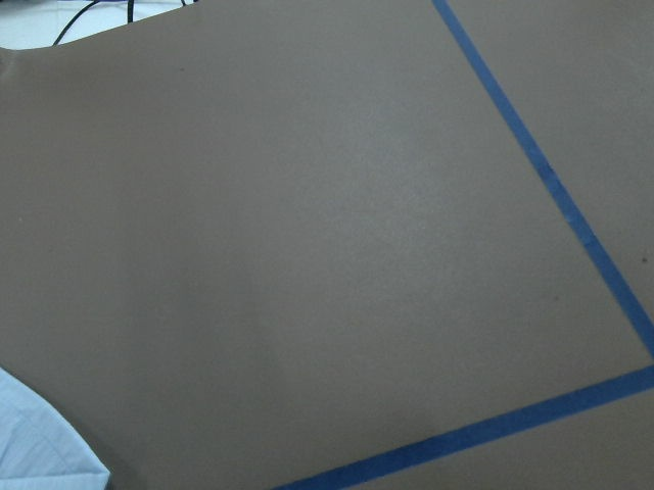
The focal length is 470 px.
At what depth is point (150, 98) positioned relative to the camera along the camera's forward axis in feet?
1.241

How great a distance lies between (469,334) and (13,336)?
279mm

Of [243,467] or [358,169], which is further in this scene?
[358,169]

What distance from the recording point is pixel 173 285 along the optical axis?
0.298 meters

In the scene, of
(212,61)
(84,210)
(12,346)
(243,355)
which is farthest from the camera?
(212,61)

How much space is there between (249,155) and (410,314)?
0.528 ft

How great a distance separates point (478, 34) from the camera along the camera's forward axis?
355mm

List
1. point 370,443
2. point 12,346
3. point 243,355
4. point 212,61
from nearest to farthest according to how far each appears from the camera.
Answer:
1. point 370,443
2. point 243,355
3. point 12,346
4. point 212,61

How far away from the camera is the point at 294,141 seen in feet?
1.104

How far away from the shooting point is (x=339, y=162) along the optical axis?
1.055 feet

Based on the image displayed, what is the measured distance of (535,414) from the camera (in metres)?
0.232

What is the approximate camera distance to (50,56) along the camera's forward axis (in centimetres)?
42.0

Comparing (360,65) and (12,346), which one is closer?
(12,346)

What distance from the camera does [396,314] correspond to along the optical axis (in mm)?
267

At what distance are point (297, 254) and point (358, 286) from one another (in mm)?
44

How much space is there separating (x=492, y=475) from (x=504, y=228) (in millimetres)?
135

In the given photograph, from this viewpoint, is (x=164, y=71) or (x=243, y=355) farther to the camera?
(x=164, y=71)

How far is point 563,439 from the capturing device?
22.6cm

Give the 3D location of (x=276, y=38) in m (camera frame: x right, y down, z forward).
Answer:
(-0.043, -0.168, 0.387)

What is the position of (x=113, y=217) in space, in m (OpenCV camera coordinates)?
(-0.150, -0.018, 0.330)

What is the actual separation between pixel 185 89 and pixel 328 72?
11.5cm

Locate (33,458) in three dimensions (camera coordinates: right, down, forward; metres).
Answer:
(-0.162, 0.119, 0.259)

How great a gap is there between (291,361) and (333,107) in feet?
0.609
